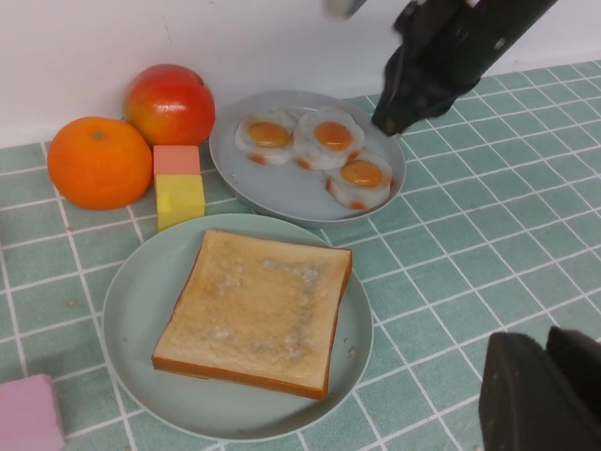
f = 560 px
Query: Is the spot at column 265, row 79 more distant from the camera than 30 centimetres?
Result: yes
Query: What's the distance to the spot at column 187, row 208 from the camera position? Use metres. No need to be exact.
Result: around 0.44 metres
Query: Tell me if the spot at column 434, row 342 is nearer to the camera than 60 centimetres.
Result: yes
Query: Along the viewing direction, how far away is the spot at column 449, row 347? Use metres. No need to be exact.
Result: around 0.42 metres
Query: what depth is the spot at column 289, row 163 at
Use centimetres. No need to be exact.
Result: around 54 centimetres
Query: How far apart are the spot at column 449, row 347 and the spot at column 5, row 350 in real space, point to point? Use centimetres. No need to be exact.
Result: around 30 centimetres
